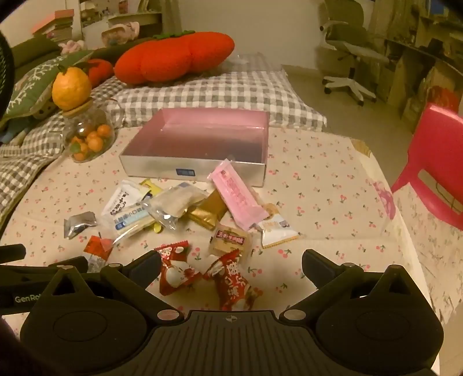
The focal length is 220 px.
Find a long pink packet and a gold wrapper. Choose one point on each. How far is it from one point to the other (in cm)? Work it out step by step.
Long pink packet: at (246, 212), depth ≈ 26.9 cm
Gold wrapper: at (211, 209), depth ≈ 29.2 cm
Offset in the image plane ≈ 4.6 cm
Depth offset = 29.2 - 26.9 = 2.3 cm
Distance = √(offset in the image plane² + depth offset²) = √(4.6² + 2.3²) = 5.1 cm
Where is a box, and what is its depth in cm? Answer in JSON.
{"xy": [182, 144], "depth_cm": 43.0}
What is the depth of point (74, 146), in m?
0.389
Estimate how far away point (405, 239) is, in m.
0.266
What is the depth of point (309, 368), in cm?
3.5
